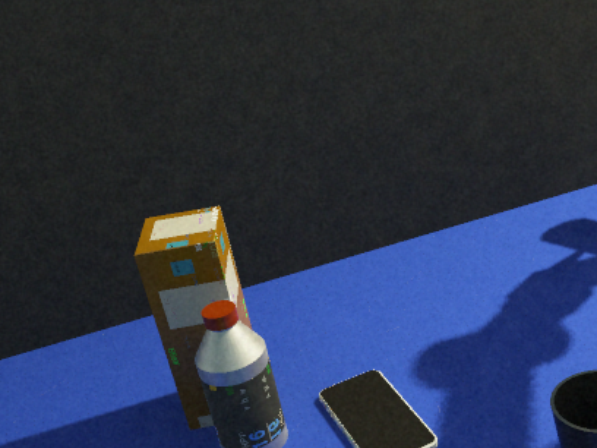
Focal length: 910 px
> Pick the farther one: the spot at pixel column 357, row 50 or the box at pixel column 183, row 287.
The spot at pixel column 357, row 50.
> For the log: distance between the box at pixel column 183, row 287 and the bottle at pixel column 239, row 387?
Roughly 10.5 cm.
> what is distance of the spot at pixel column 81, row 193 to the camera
Somewhere near 106.3 cm.
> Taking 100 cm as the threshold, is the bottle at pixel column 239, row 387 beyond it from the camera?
No
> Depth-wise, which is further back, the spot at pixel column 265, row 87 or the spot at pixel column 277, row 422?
The more distant is the spot at pixel column 265, row 87.
